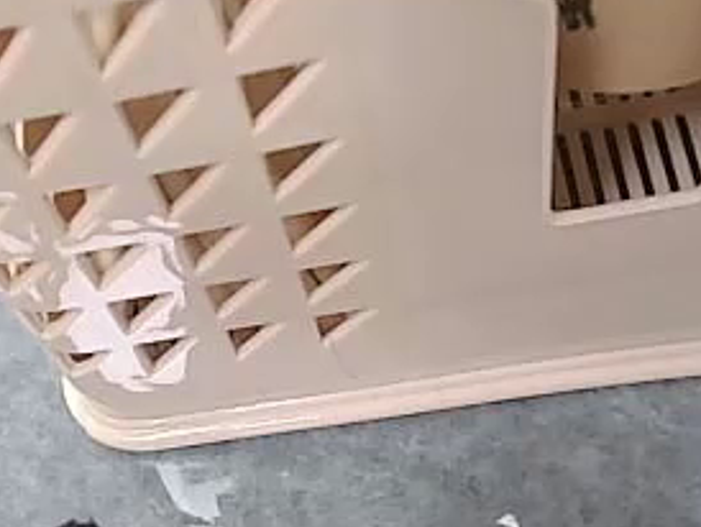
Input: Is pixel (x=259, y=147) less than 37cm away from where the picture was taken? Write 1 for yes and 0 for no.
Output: 1
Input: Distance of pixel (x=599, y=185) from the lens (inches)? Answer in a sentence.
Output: Relative to the camera, pixel (x=599, y=185) sits at a depth of 7.1in.
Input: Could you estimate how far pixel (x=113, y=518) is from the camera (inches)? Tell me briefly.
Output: Pixel (x=113, y=518) lies at roughly 8.7in from the camera.
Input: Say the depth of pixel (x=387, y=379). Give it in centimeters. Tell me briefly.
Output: Along the camera's viewing axis, pixel (x=387, y=379) is 21.7cm out.
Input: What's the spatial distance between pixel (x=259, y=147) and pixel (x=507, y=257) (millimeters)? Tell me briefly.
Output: Going straight from pixel (x=259, y=147) to pixel (x=507, y=257) covers 49mm.
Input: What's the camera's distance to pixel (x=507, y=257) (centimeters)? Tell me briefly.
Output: Pixel (x=507, y=257) appears at a camera distance of 18.4cm.
